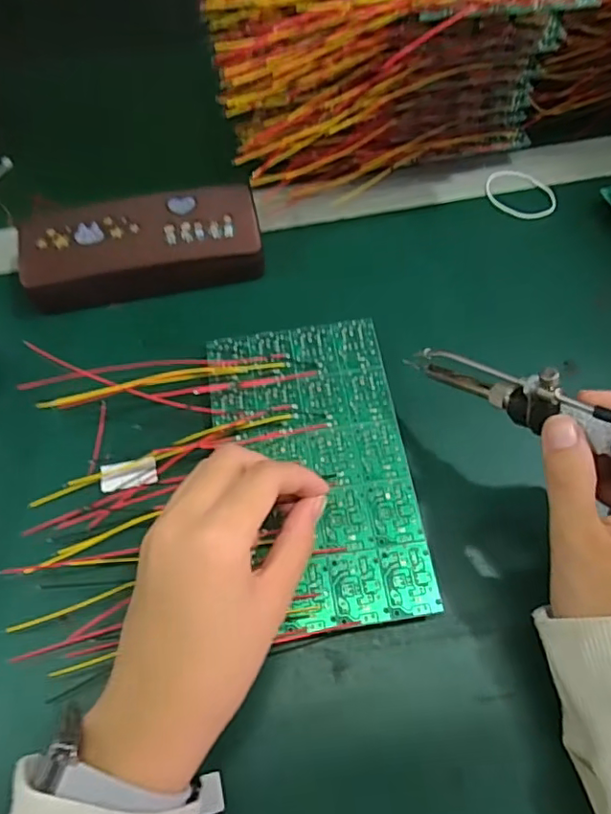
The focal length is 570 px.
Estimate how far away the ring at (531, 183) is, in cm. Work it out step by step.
Endpoints: (485, 183), (556, 208)
True size ~ 5.6 cm
Size in the image = sqrt((556 - 485)**2 + (208 - 183)**2) = 75 px
Depth = focal length * true size / size in the image = 570 * 5.6 / 75 = 42.6 cm
